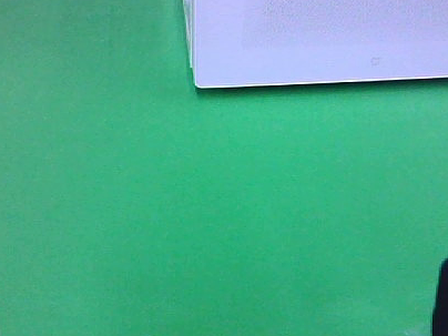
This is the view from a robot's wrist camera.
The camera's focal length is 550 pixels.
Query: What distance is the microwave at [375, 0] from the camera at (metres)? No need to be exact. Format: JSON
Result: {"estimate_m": 0.50}
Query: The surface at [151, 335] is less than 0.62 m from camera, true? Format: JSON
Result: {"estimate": true}
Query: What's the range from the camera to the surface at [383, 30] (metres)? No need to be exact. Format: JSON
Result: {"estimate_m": 0.53}
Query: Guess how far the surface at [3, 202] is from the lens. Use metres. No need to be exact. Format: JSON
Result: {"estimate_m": 0.46}
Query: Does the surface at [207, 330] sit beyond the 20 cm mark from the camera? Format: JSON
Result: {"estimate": true}
